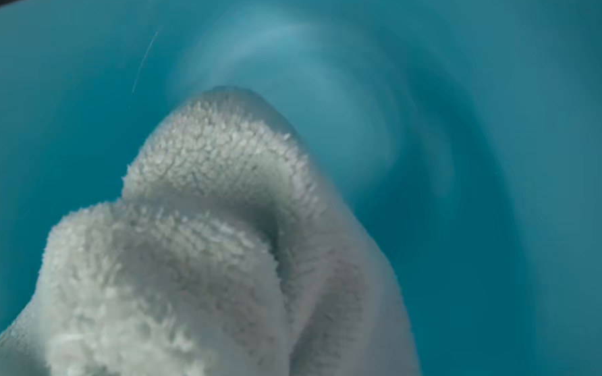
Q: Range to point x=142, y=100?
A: Somewhere near 17.8 cm.
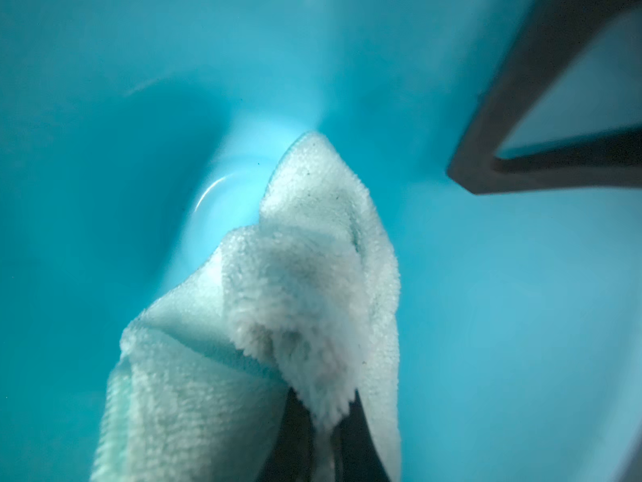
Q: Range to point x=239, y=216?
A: Somewhere near 16.8 cm.
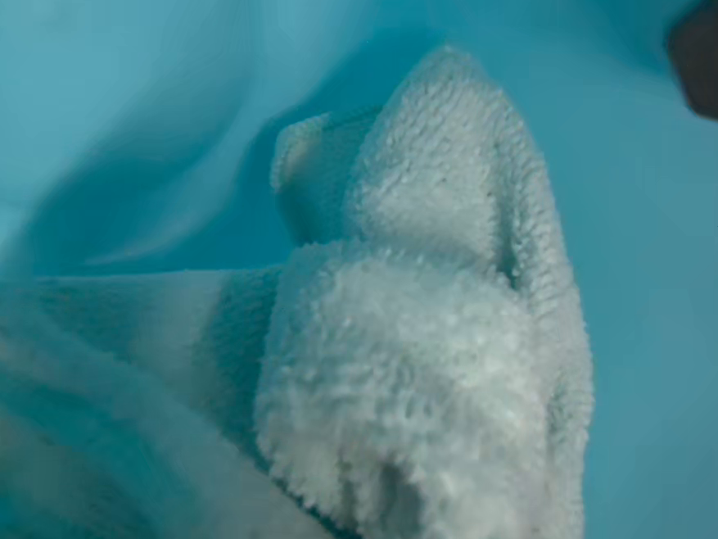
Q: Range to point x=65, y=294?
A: Somewhere near 11.5 cm.
